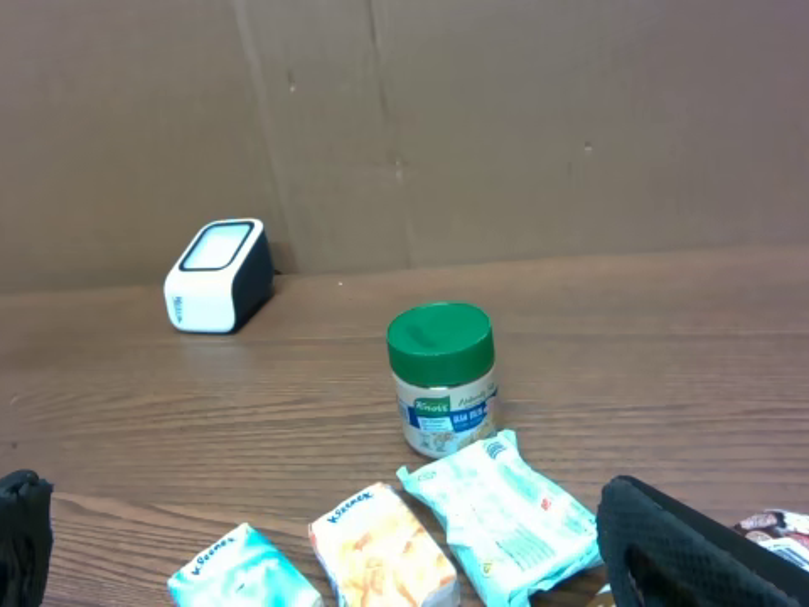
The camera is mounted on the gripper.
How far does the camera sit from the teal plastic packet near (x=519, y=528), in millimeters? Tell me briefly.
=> Estimated at 265mm.
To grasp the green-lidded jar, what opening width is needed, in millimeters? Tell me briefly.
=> Approximately 57mm.
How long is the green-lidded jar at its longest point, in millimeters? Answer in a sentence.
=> It measures roughly 94mm.
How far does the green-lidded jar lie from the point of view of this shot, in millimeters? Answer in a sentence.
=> I'd say 320mm.
